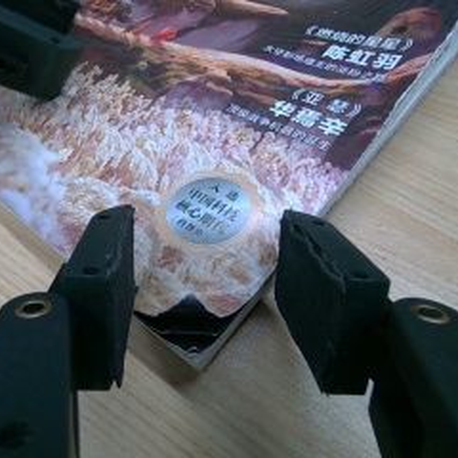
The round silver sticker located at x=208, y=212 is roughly 2.2 centimetres across.
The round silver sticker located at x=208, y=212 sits 11.0 centimetres from the camera.
